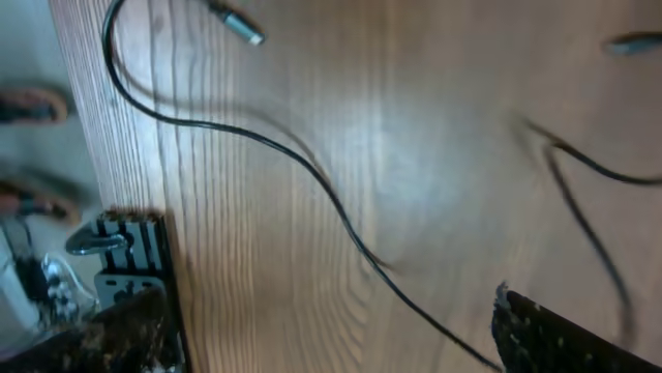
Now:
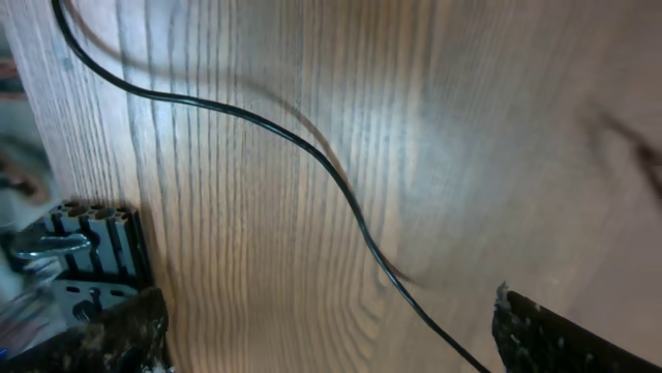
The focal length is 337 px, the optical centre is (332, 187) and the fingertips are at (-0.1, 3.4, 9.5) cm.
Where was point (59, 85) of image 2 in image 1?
[106, 118]
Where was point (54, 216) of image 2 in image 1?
[98, 220]
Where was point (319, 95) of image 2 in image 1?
[304, 117]
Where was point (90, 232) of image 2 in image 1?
[126, 233]
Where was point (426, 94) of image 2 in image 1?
[386, 112]
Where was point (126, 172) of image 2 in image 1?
[155, 184]
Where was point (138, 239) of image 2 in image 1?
[163, 240]
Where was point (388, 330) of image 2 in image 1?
[375, 313]
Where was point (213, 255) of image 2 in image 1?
[224, 250]
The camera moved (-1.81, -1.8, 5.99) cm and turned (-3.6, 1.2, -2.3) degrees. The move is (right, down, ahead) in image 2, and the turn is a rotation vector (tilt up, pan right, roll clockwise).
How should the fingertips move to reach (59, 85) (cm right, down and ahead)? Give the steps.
In image 1: (106, 118)
Lens distortion: small
Without the rotation = (106, 118) rotated by (3.6, -1.2, 2.3) degrees = (95, 85)
Disparity in x = 95 - 59 = 36 px
Pixels from centre = 95 - 332 = -237 px
Depth = (focal length · move right - pixels from centre · move ahead) / disparity = (337 · (-1.81) - (-237) · 5.99) / 36 = (-609.97 - (-1419.63)) / 36 = 809.66 / 36 = 22.5 cm
Right of the camera ≈ -18.4 cm
Down from the camera ≈ -6.9 cm
Offset = (right, down, depth) - fingertips = (-18.4, -6.9, 22.5) - (-0.1, 3.4, 9.5) = (-18.3, -10.3, 13.0) cm
Between the fingers? no
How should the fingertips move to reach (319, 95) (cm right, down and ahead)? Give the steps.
In image 1: (304, 117)
Lens distortion: small
Without the rotation = (304, 117) rotated by (3.6, -1.2, 2.3) degrees = (300, 93)
Disparity in x = 300 - 319 = -19 px
Pixels from centre = 300 - 332 = -32 px
Depth = (focal length · move right - pixels from centre · move ahead) / disparity = (337 · (-1.81) - (-32) · 5.99) / (-19) = (-609.97 - (-191.68)) / (-19) = -418.29 / (-19) = 22.0 cm
Right of the camera = (x - centre x) · depth / focal length = (319 - 332) · 22.0 / 337 = -0.8 cm
Down from the camera = (y - centre y) · depth / focal length = (95 - 187) · 22.0 / 337 = -6.0 cm
Offset = (right, down, depth) - fingertips = (-0.8, -6.0, 22.0) - (-0.1, 3.4, 9.5) = (-0.7, -9.4, 12.5) cm
Between the fingers? no
